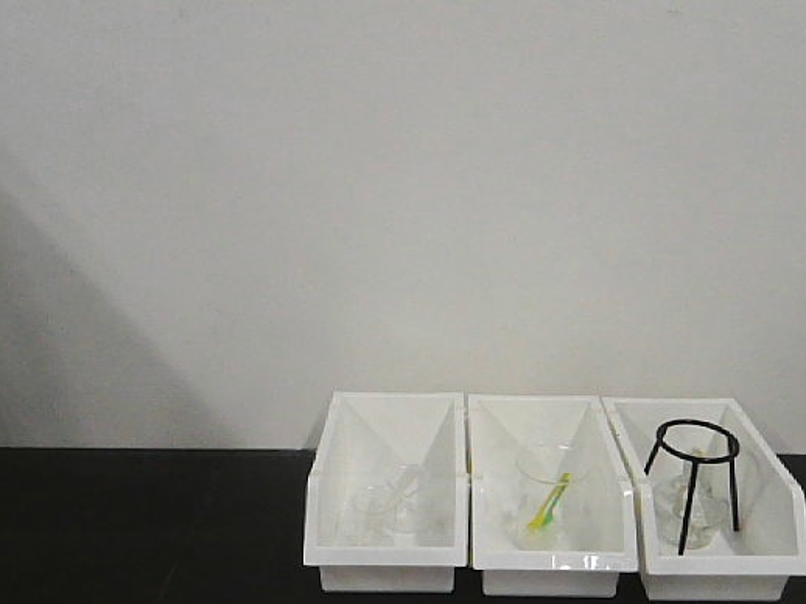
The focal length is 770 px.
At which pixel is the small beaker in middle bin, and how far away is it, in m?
(539, 467), 0.905 m
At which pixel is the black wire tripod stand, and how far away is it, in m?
(658, 445), 0.894 m
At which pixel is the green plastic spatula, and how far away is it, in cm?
(546, 514), 83.3 cm
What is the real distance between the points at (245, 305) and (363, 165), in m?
0.222
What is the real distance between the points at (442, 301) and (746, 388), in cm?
39.9
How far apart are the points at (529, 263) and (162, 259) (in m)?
0.432
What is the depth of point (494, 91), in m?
0.819
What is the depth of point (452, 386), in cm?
96.3
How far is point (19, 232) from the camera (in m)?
0.888
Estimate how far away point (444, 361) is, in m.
0.950
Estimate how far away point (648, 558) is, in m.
0.717
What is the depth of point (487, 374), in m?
0.956
